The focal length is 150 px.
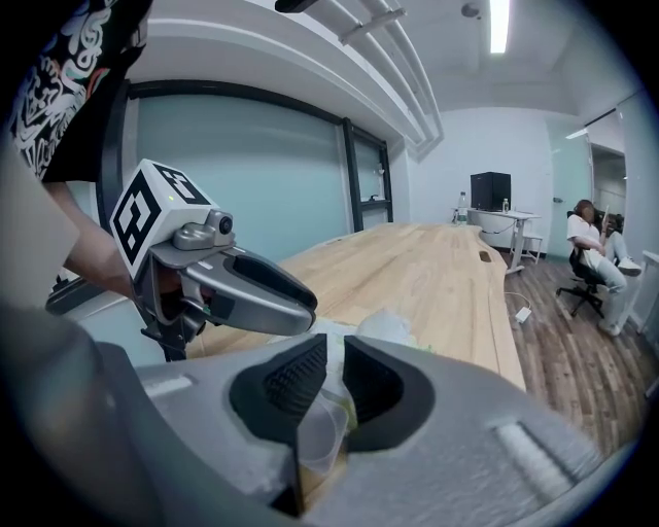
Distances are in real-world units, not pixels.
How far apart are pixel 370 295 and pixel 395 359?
0.251 meters

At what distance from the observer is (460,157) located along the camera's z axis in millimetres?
1944

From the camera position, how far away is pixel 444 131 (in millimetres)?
1945

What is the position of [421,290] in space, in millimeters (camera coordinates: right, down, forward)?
(185, 68, 296)

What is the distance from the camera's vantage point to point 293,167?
102.6 centimetres

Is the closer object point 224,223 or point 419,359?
point 419,359

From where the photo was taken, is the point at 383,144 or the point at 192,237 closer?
the point at 192,237

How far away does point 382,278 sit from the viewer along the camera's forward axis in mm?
376

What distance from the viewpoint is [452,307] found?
9.00 inches

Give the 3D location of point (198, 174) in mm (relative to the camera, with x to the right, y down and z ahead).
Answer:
(-703, -437, 603)

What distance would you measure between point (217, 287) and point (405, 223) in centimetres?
128.5

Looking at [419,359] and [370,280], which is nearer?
[419,359]

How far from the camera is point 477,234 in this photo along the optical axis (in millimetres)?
650

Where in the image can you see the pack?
(387, 330)

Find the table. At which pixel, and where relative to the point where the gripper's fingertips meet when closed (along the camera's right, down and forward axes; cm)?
[434, 269], offset (27.9, -2.3, 27.1)

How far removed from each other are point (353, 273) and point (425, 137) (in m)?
3.169

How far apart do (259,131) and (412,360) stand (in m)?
1.243

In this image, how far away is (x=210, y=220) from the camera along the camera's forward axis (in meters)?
0.121

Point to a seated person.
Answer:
(591, 247)

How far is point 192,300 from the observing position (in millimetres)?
94
